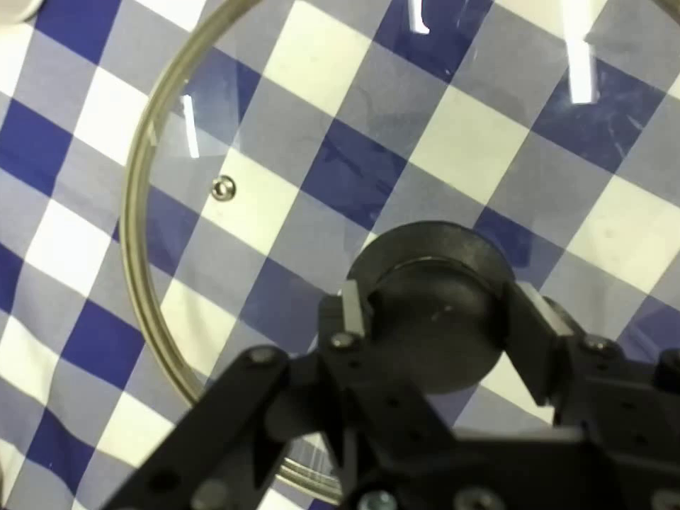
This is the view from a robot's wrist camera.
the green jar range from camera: no green jar in view
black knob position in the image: <440, 333>
